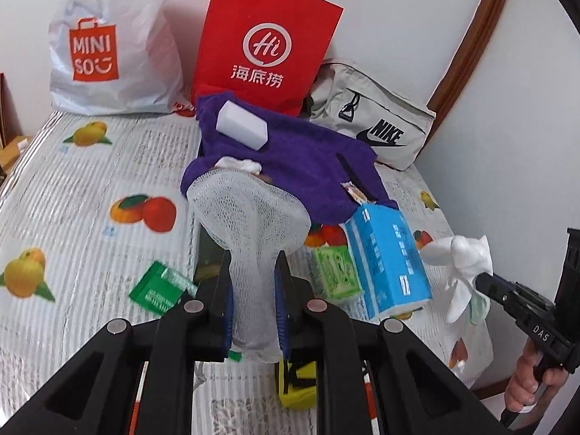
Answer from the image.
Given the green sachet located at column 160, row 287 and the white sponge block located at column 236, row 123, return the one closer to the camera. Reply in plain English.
the green sachet
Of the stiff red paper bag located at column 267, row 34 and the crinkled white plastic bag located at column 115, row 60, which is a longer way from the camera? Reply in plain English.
The stiff red paper bag is further away.
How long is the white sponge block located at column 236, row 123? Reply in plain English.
close to 8.8 cm
